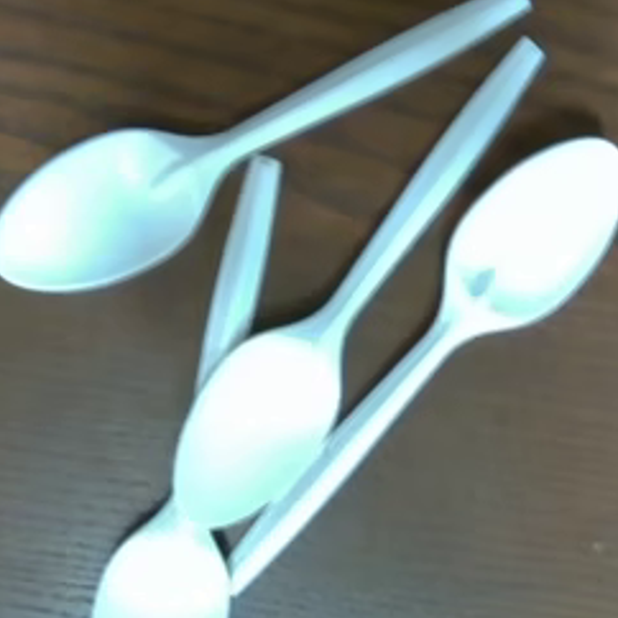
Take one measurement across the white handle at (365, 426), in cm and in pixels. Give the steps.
True span ≈ 9.8 cm
Edges: (230, 580), (453, 327)
Span in pixels = √((453 − 230)² + (580 − 327)²) = 337 px
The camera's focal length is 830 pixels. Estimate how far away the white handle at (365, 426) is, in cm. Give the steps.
Depth = focal length × true span ÷ span in pixels = 830 × 9.8 ÷ 337 = 24.1 cm
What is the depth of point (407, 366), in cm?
24.2
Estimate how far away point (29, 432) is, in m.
0.24
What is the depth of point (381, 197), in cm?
24.1
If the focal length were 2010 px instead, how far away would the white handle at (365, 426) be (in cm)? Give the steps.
Depth = focal length × true span ÷ span in pixels = 2010 × 9.8 ÷ 337 = 58.5 cm
